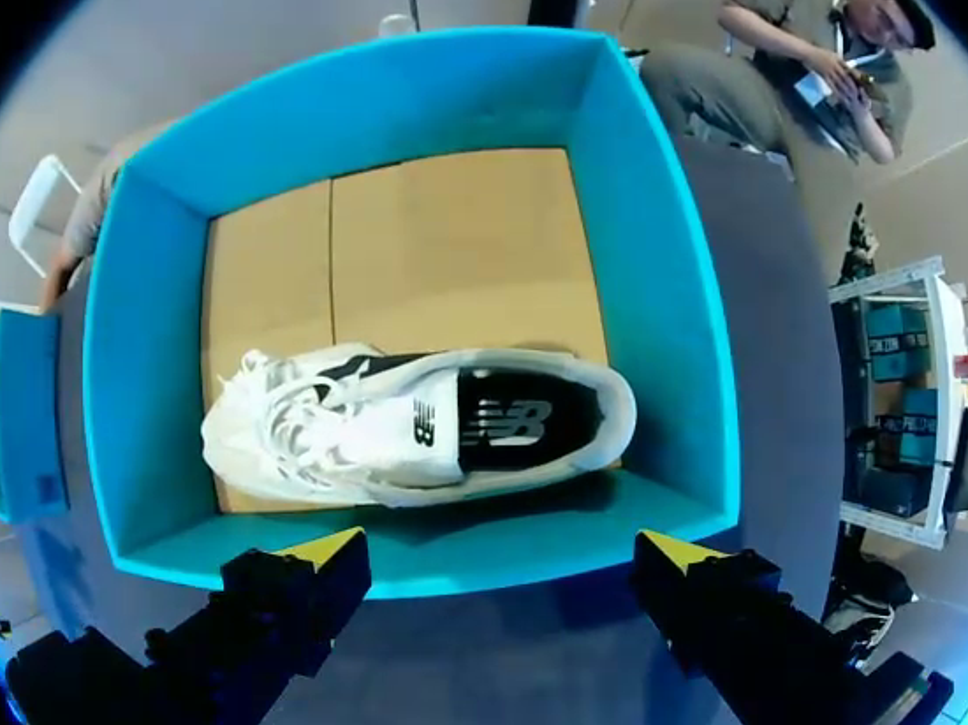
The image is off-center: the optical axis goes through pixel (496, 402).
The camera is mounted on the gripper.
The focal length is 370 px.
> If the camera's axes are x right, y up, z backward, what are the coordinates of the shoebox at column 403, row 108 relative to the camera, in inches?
(-2.8, 8.4, -7.9)
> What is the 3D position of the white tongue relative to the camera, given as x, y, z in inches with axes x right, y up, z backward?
(-1.8, -0.7, -6.7)
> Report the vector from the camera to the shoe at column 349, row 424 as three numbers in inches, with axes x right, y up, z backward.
(-3.1, -0.5, -7.0)
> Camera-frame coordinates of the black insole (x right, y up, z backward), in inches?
(0.5, -0.4, -9.0)
